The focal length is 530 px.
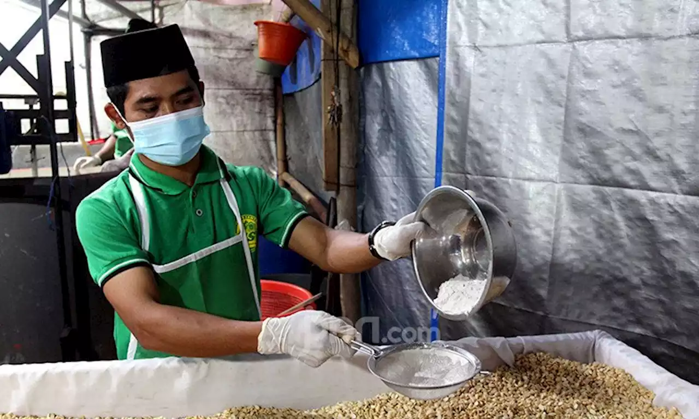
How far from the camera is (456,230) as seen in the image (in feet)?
5.04

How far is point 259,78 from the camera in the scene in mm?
6055

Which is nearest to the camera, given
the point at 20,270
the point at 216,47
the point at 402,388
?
the point at 402,388

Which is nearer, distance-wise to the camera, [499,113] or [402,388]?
[402,388]

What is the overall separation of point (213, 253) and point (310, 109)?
2.82m

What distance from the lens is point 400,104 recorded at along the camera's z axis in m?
2.47

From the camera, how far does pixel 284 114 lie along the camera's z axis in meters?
5.93

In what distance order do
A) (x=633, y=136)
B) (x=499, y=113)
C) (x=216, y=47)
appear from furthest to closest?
(x=216, y=47), (x=499, y=113), (x=633, y=136)

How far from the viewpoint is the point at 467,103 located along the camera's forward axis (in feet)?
6.79

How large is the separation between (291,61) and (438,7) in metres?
2.83

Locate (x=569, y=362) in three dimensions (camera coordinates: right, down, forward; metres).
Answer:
(0.72, 0.50, 1.74)

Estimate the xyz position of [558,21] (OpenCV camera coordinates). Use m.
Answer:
(0.67, -0.61, 1.71)

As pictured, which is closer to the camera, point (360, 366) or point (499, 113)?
point (360, 366)

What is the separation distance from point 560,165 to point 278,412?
1200 millimetres

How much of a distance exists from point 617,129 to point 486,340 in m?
0.78

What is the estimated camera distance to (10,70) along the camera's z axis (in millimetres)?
6012

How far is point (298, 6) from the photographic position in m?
2.48

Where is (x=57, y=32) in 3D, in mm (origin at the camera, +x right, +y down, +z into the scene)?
(-3314, -2012, 6020)

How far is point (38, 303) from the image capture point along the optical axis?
306 cm

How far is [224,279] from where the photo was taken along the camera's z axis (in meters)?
1.70

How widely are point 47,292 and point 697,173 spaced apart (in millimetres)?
3188

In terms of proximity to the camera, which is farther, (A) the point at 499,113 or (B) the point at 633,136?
(A) the point at 499,113

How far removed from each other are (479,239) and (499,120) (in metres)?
0.65
